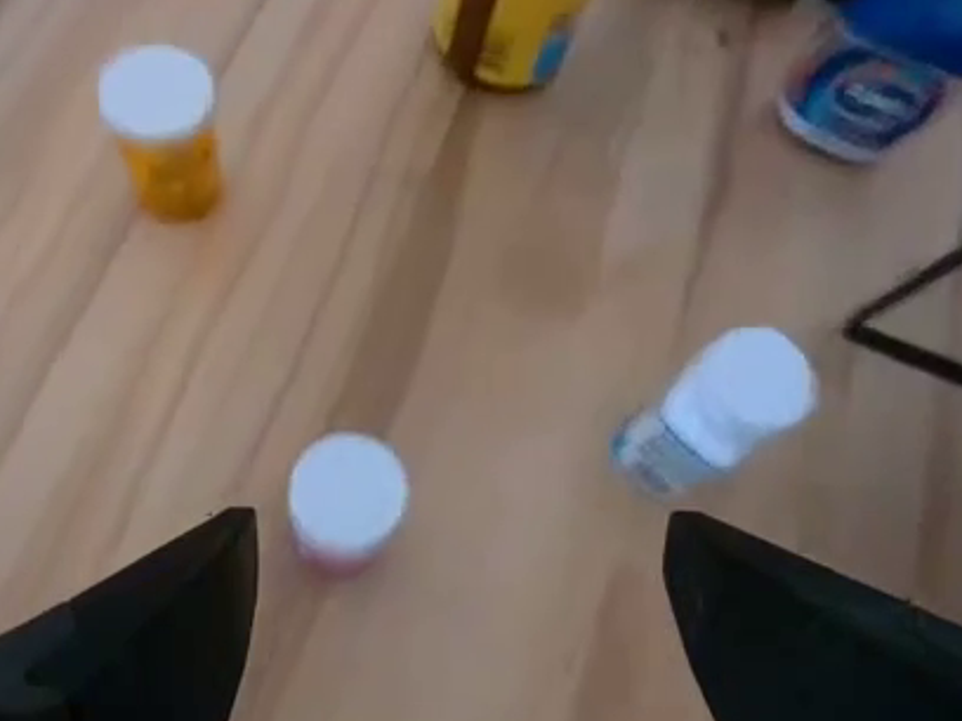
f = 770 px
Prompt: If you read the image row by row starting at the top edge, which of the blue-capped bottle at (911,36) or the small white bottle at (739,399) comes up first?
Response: The blue-capped bottle

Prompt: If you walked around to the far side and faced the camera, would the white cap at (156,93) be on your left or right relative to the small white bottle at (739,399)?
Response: Right

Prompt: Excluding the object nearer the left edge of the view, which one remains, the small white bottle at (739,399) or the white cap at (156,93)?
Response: The small white bottle

